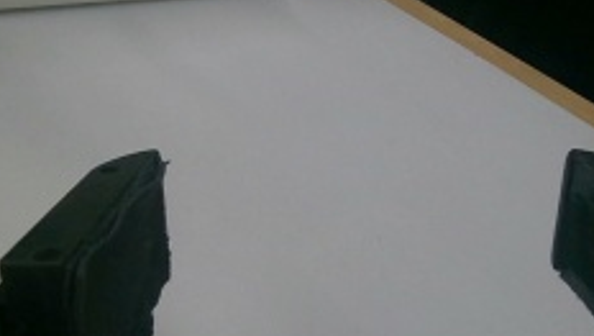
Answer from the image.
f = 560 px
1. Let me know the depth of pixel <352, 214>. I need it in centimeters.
27.0
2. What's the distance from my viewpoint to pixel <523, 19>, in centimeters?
167.2
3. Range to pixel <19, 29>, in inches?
12.7
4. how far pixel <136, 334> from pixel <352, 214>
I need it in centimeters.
19.4
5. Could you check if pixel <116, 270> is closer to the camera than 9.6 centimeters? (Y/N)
Y.
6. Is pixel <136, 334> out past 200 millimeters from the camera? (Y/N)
N.
